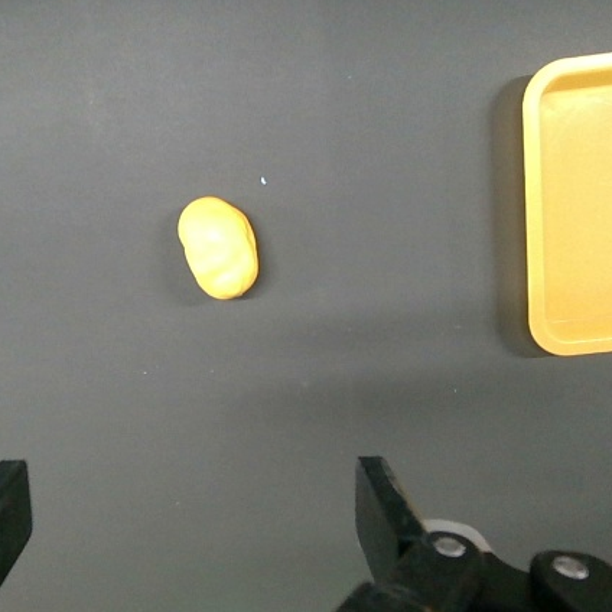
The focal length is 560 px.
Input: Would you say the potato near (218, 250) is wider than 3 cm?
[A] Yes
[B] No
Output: A
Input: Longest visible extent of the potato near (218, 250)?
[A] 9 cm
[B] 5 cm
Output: A
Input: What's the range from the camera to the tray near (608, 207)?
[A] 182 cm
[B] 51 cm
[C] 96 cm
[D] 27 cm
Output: B
